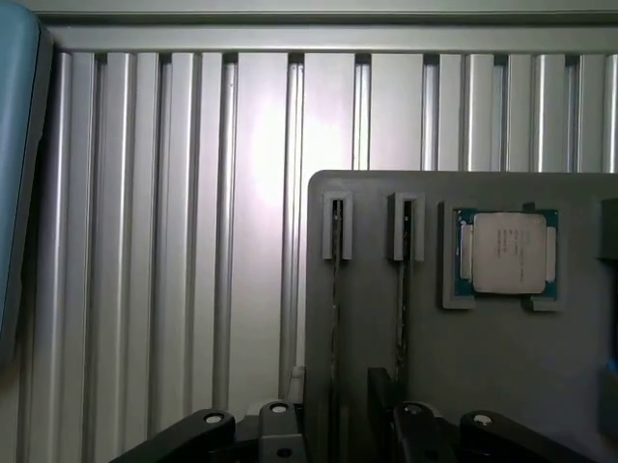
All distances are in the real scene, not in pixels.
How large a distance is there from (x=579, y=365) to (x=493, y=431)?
157mm

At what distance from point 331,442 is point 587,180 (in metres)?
0.20

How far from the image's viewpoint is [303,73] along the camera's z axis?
0.744 ft

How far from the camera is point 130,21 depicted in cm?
23.4

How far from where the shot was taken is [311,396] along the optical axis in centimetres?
21.2

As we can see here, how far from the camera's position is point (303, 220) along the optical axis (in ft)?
0.73

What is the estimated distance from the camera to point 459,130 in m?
0.22

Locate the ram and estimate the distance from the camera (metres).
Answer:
(334,300), 0.208 metres

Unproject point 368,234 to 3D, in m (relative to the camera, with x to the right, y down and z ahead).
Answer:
(0.034, -0.001, 0.214)

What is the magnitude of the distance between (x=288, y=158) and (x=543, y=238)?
0.14m

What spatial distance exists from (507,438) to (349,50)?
20.8 cm

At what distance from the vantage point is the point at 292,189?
22.5cm

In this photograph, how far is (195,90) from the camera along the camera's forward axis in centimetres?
22.8

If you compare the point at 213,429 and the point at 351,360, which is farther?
the point at 351,360

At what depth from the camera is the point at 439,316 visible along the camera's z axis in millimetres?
211

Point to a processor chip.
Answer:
[508, 253]

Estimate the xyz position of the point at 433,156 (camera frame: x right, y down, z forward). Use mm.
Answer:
(73, -46, 221)

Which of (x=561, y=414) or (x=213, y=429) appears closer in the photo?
(x=213, y=429)

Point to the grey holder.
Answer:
(482, 367)
